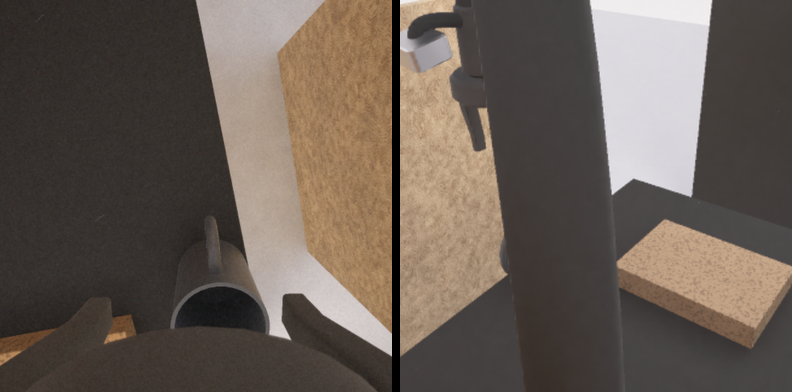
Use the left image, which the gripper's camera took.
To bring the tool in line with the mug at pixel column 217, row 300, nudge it right.
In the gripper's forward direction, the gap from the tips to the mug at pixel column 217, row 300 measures 20.0 centimeters.
